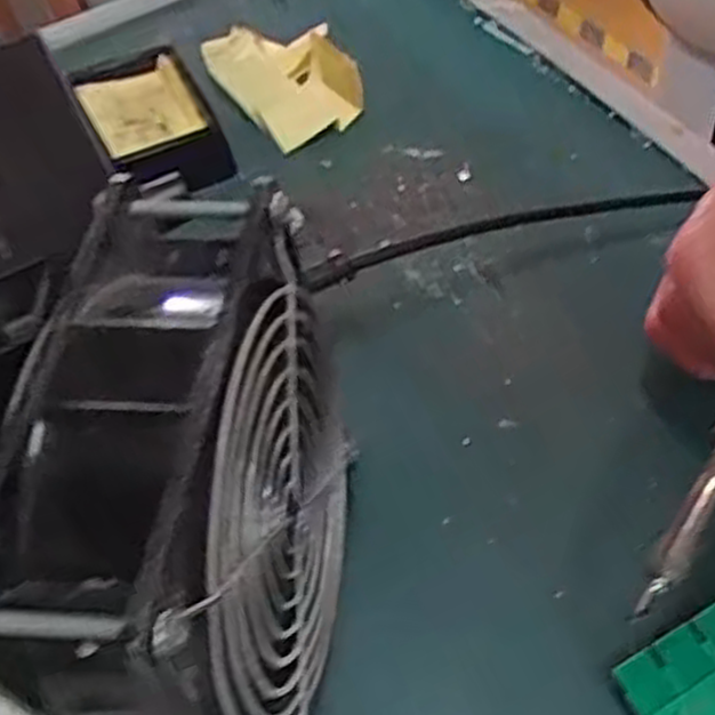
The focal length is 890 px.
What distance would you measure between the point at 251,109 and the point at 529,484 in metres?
0.23

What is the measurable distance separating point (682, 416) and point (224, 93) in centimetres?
25.6

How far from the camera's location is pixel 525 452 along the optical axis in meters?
0.30

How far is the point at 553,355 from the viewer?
0.33 m

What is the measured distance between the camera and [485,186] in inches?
15.31

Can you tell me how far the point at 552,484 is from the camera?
293 millimetres

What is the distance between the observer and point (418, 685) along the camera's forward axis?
253 mm

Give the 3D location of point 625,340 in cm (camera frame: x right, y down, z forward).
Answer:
(10.0, -0.5, 32.3)

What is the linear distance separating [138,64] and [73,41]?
68 mm

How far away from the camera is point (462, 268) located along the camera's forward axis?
357mm

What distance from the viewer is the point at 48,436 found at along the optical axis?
18.3cm

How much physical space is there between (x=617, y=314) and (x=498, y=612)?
129mm

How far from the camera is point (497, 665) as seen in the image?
0.25 m

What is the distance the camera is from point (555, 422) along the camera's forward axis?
0.31 meters

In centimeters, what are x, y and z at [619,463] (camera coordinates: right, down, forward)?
(9.0, 3.7, 29.5)

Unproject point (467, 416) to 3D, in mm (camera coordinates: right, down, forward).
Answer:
(40, 22, 311)
